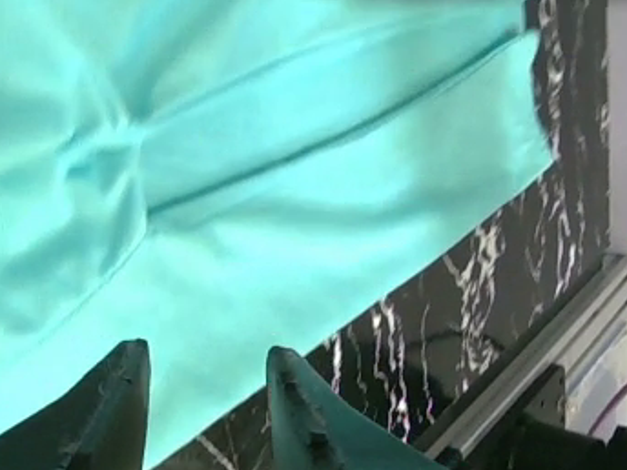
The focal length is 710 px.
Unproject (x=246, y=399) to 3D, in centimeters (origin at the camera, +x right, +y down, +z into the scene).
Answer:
(-3.3, 8.1, 34.7)

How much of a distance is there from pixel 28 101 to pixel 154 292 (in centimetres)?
9.7

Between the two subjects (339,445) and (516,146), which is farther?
(516,146)

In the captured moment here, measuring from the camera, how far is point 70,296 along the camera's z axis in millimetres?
250

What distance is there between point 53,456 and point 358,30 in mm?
330

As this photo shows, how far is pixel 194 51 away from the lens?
286mm

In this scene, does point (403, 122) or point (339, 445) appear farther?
point (403, 122)

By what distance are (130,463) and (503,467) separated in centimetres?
49.4

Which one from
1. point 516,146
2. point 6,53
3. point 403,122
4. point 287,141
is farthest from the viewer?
point 516,146

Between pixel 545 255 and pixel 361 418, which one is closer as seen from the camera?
pixel 361 418

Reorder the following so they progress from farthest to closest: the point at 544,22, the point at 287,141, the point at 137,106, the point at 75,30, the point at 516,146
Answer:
the point at 544,22 → the point at 516,146 → the point at 287,141 → the point at 137,106 → the point at 75,30

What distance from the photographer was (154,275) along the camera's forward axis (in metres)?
0.282

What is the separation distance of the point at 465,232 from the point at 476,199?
0.027m

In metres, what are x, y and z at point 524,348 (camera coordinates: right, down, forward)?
(0.171, 0.094, 0.607)

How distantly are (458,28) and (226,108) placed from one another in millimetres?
208

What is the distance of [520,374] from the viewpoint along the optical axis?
0.603 meters

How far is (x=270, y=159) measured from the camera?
33.4 cm

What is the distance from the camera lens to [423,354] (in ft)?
1.570

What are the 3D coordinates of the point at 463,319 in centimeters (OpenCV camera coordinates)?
(10.4, 6.0, 51.7)

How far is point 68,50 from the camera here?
22.7 centimetres

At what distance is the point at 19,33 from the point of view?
213 mm

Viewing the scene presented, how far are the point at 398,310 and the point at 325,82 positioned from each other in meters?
0.156

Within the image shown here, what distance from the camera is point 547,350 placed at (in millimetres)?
645
